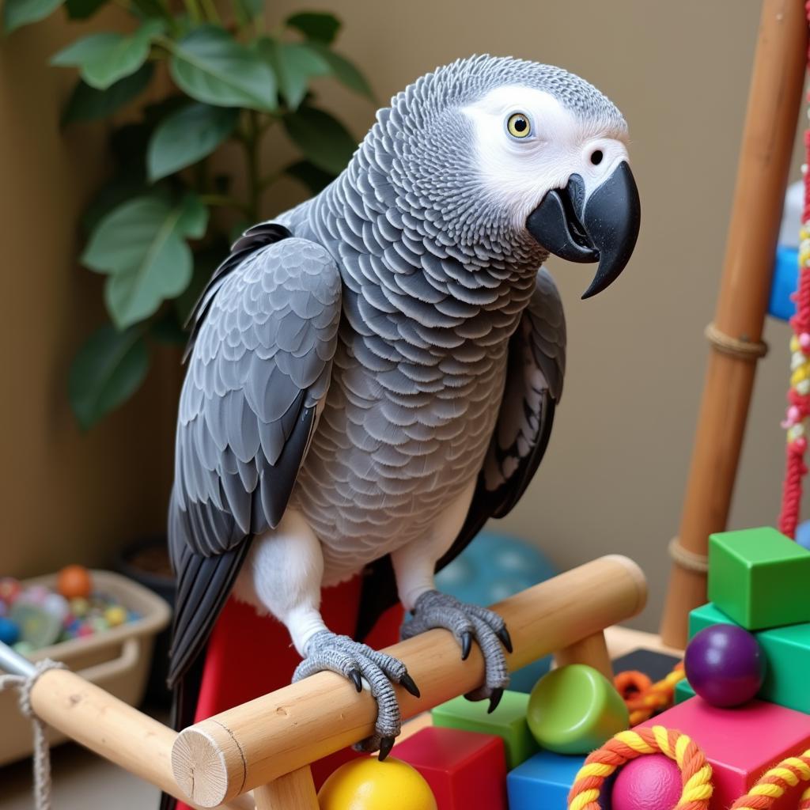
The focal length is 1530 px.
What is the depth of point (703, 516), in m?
0.766
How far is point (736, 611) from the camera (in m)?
0.617
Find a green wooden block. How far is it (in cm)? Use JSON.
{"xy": [493, 722], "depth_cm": 61.9}
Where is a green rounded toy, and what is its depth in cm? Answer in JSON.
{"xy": [575, 710], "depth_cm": 61.0}
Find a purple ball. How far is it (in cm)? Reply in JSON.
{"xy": [724, 665], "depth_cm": 58.8}
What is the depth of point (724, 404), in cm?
75.1
